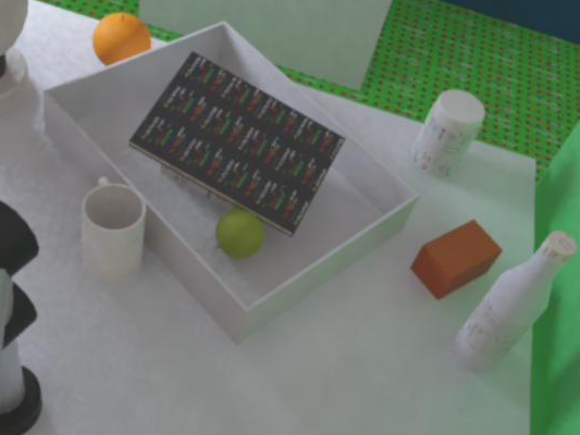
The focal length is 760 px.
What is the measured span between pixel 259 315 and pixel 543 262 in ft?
1.03

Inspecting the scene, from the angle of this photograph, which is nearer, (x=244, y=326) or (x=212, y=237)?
(x=244, y=326)

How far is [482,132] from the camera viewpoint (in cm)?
243.2

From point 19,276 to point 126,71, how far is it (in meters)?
0.33

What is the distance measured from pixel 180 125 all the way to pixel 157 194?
0.11 metres

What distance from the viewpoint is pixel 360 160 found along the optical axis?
103.8cm

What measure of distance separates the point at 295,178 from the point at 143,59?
289 mm

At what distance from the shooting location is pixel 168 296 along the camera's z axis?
2.979 ft

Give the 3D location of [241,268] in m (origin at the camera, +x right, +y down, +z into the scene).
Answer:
(-0.061, 0.063, 0.950)

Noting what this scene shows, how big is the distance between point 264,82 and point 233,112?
0.17 m

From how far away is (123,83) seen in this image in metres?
1.06

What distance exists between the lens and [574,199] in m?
1.06

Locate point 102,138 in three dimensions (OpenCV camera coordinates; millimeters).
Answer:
(-253, -107, 1037)

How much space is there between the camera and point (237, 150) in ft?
3.11

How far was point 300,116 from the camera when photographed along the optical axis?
3.240 ft

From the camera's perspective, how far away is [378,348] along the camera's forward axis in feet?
3.02

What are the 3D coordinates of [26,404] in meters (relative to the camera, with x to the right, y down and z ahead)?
(-0.261, 0.185, 0.758)

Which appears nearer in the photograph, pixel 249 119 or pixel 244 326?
pixel 244 326

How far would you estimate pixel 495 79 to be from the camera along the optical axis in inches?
103.06

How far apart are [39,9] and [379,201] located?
23.73 inches
